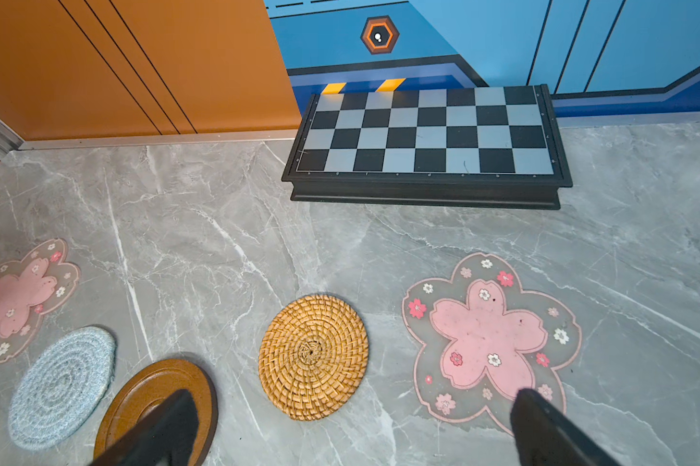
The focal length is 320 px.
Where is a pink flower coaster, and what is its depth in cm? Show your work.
Location: (496, 334)
Edges: (472, 419), (504, 260)
Apparent size = √((504 − 472)² + (419 − 260)²) = 162 px
Actual size ≈ 14.2 cm
Distance from the camera = focal length × actual size / apparent size = 320 × 14.2 / 162 = 28.0 cm
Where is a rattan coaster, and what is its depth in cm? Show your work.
Location: (313, 344)
Edges: (274, 318), (351, 394)
Apparent size = √((351 − 274)² + (394 − 318)²) = 108 px
Actual size ≈ 10.4 cm
Distance from the camera = focal length × actual size / apparent size = 320 × 10.4 / 108 = 30.8 cm
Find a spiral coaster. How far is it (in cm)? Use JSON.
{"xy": [64, 384], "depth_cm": 33.5}
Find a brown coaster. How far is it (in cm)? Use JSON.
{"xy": [169, 376], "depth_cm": 31.6}
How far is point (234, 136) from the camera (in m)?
0.521
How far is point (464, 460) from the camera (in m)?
0.251
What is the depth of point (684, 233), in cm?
31.6
